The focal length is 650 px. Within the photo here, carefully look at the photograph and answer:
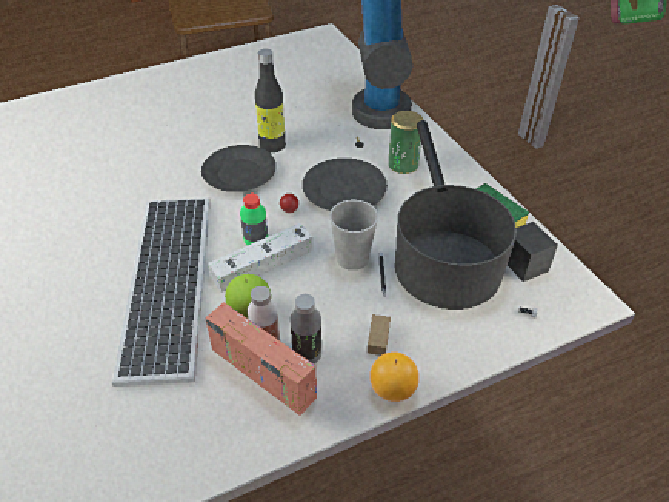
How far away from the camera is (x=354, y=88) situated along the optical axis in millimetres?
1635

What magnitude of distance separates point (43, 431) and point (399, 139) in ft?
2.755

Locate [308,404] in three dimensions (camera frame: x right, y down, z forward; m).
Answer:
(-0.040, 0.233, 1.000)

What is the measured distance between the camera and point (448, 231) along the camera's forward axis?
4.167 ft

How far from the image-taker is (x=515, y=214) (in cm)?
125.6

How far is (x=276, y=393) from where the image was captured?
39.57 inches

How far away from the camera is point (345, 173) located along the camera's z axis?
1.395 metres

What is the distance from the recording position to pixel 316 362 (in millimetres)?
1062

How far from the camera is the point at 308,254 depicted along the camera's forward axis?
4.041 ft

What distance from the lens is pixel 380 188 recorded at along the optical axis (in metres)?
1.345

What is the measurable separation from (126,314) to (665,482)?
1561mm

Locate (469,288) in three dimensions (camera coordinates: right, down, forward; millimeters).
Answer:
(225, 63, 1102)

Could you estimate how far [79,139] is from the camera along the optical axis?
1.489 metres

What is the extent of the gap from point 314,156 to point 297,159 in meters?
0.039

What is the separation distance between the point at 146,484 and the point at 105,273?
431mm

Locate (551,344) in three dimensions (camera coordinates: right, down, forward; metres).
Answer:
(0.355, 0.152, 1.092)

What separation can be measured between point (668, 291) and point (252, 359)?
1.867m
